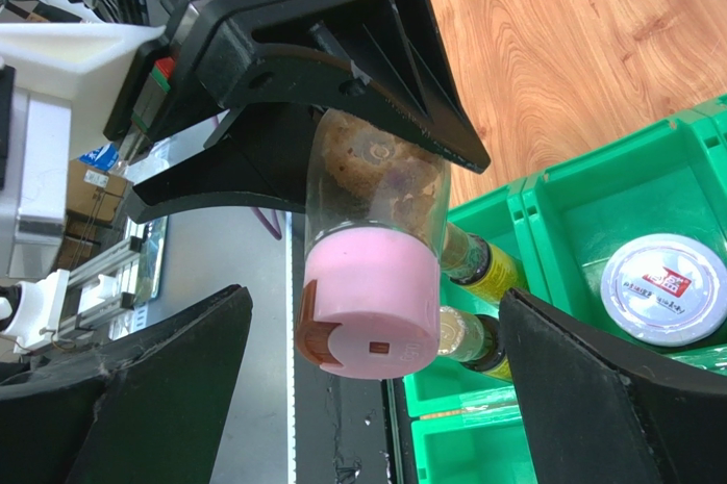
Give the pixel coordinates of a silver-lidded jar. Return JSON. -> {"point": [667, 288]}
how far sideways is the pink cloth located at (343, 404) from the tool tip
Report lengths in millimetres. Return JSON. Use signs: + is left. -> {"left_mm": null}
